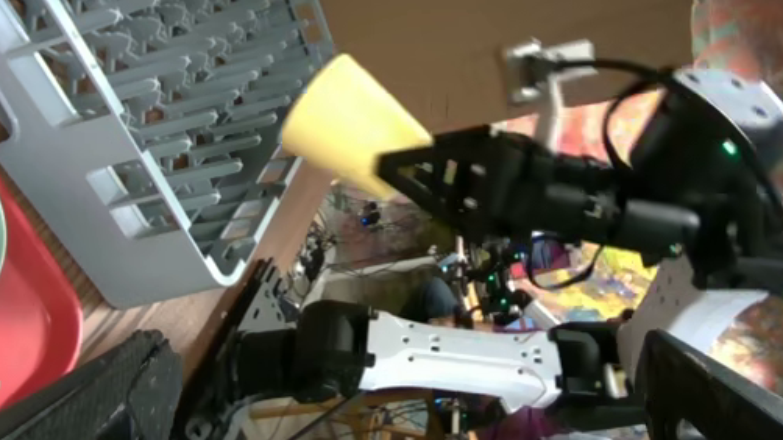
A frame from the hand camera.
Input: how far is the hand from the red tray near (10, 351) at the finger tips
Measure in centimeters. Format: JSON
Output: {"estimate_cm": 35.1}
